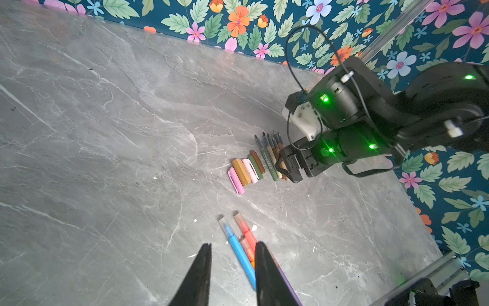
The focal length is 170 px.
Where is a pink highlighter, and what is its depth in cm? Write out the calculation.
Position in the image: (233, 175)
Endpoints: (229, 169), (241, 194)
Apparent size = sqrt((241 - 229)**2 + (194 - 169)**2) = 28 px
Physical size ~ 5.6 cm
Depth = focal length * physical size / apparent size = 170 * 5.6 / 28 = 34.0 cm
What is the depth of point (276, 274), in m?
0.07
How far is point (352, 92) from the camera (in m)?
0.21
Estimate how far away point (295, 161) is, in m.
0.33
